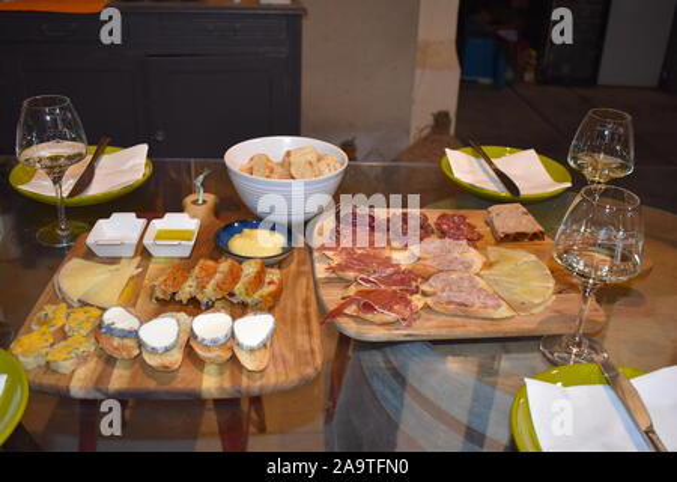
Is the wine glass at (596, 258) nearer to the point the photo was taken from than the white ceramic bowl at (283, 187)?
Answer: yes
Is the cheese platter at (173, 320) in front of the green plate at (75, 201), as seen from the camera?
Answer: yes
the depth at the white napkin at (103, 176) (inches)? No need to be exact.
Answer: 61 in
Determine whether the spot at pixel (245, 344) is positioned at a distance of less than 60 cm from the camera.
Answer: no
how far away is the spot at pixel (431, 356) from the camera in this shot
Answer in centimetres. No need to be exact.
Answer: 122 cm
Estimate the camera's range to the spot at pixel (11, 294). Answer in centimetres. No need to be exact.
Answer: 129 cm
